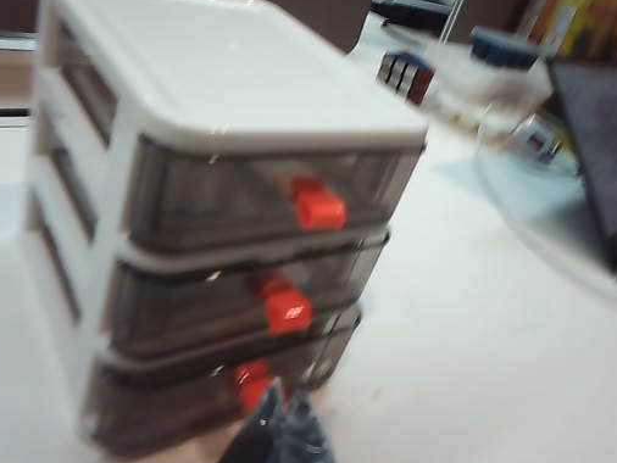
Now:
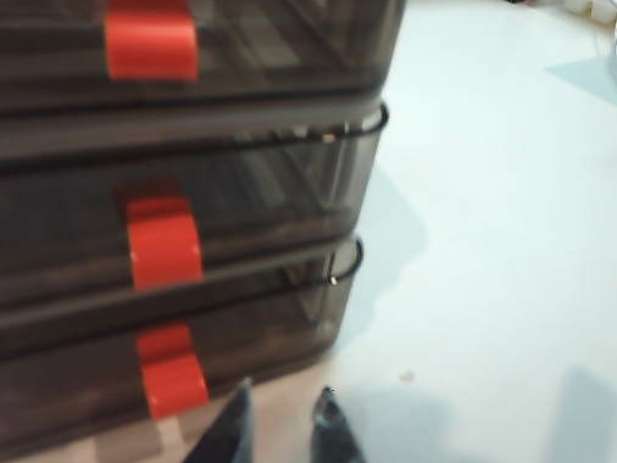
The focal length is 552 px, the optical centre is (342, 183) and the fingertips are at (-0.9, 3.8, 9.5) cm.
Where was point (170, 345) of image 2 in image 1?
[255, 372]
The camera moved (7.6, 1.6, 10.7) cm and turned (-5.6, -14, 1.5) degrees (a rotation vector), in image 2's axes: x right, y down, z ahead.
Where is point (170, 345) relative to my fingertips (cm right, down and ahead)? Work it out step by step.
Match in image 1: (255, 372)
Lens distortion: small
Corrected for the turn = (255, 372) rotated by (5.6, 14, -1.5) degrees = (395, 313)
Parallax in x = 395 − 170 = 225 px
Pixels from centre = 395 − 342 = 53 px
Depth = (focal length × move right − pixels from centre × move ahead) ÷ parallax = (552 × 7.6 − 53 × 10.7) ÷ 225 = (4195.2 − 567.1) ÷ 225 = 3628.1 ÷ 225 = 16.1 cm
Right of the camera = (x − centre x) × depth ÷ focal length = (170 − 342) × 16.1 ÷ 552 = -5.0 cm
Down from the camera = (y − centre y) × depth ÷ focal length = (345 − 183) × 16.1 ÷ 552 = 4.7 cm
Offset = (right, down, depth) − fingertips = (-5.0, 4.7, 16.1) − (-0.9, 3.8, 9.5) = (-4.1, 0.9, 6.6) cm
Between the fingers? no
